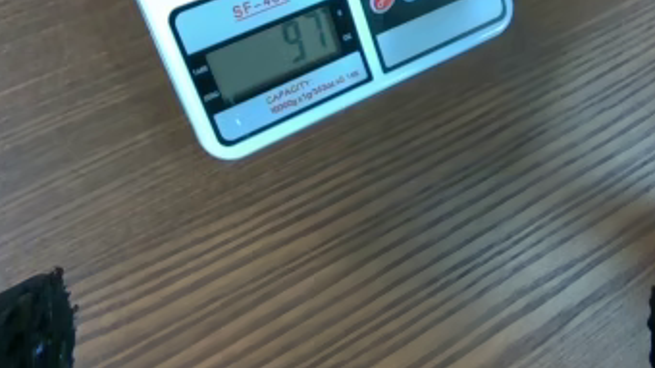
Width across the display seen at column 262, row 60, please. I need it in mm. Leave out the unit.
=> 21
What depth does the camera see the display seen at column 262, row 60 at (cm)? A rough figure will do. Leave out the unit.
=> 24
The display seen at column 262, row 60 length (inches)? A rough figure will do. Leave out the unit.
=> 2
